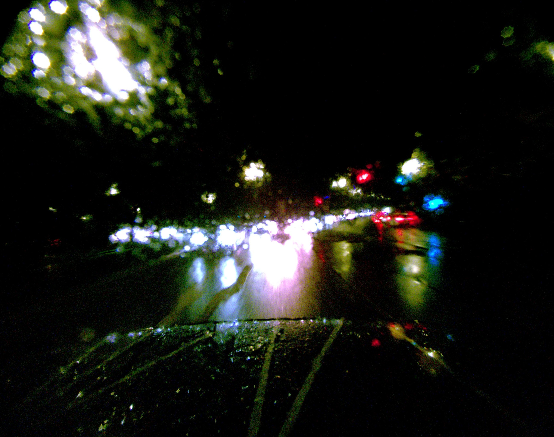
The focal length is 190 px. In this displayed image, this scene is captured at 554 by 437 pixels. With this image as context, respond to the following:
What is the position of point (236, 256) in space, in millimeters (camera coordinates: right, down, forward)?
(-1924, 1649, 8931)

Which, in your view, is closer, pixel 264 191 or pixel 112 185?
pixel 112 185

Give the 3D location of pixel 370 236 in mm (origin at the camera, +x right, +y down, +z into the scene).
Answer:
(5777, 994, 12159)

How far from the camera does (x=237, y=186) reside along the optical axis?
76463 millimetres

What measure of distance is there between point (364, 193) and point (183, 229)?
2936 cm

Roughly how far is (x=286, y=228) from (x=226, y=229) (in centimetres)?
777

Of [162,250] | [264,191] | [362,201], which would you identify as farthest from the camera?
[264,191]

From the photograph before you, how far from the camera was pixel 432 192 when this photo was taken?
20733 mm

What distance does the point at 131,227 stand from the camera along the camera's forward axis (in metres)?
71.4

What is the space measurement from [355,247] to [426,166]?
56.0ft

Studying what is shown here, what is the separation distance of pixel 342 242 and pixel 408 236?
42.1 ft

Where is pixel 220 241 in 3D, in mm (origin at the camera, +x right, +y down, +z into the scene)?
(-2688, 987, 9060)

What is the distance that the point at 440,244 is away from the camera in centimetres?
1021

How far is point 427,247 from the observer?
9386 mm

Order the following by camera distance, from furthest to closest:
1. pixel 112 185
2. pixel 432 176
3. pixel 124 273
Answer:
pixel 432 176 → pixel 112 185 → pixel 124 273

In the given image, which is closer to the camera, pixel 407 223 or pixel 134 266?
pixel 134 266

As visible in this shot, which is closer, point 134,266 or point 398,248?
point 134,266

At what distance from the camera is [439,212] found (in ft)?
96.4

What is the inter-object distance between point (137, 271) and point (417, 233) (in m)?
23.7

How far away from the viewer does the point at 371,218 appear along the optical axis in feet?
39.7

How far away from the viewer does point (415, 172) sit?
21.2m

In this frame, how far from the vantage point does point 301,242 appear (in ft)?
42.6

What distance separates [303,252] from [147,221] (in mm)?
82189
